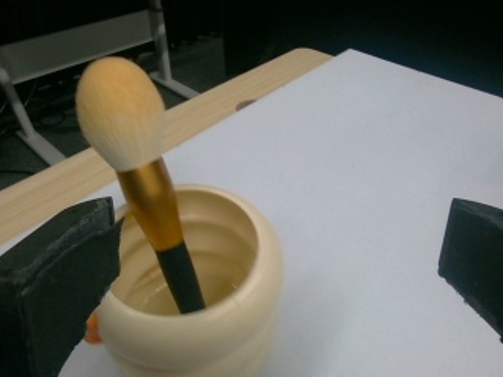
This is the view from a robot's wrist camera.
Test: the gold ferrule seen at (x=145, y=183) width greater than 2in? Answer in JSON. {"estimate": false}
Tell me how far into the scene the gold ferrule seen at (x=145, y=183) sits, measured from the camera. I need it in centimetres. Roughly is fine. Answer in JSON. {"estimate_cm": 16}
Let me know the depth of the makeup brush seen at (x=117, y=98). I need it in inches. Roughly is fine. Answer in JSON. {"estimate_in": 6}
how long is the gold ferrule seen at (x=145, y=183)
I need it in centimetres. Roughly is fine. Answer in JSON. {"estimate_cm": 4}
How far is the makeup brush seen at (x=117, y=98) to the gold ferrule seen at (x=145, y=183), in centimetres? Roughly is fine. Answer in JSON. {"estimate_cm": 4}
